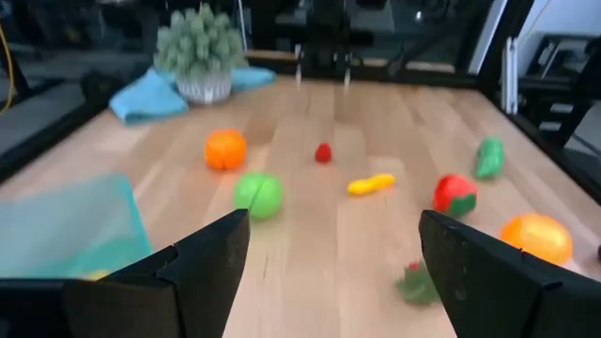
distance from fingertips to the teal tupperware tray at [73, 234] - 11.4 in
